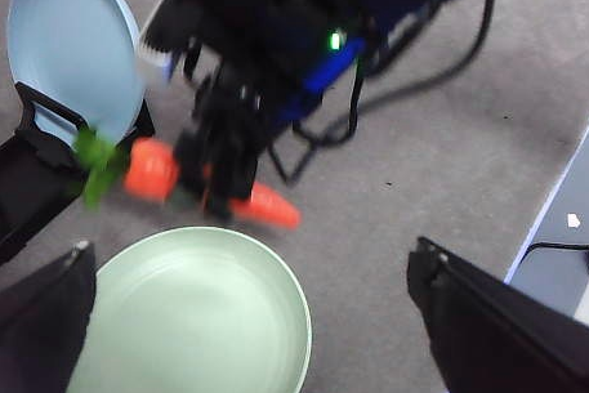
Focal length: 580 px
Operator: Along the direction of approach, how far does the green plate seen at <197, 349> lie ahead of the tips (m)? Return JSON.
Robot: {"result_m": 0.269}
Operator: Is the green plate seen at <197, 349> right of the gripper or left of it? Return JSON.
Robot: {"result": "left"}
